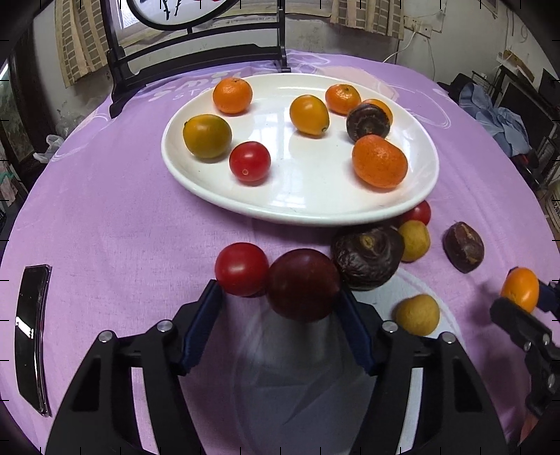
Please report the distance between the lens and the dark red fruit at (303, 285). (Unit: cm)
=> approx. 9.1 centimetres
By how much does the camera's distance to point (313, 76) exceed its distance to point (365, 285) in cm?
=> approx. 12.8 centimetres
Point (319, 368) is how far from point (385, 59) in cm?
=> approx. 123.8 centimetres
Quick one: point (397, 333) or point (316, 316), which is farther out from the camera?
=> point (316, 316)
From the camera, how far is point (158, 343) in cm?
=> approx. 6.2 centimetres
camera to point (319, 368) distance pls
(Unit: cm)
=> approx. 9.7 centimetres
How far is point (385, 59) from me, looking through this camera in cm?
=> approx. 72.1 centimetres
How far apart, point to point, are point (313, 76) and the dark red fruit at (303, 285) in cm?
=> approx. 27.9 centimetres
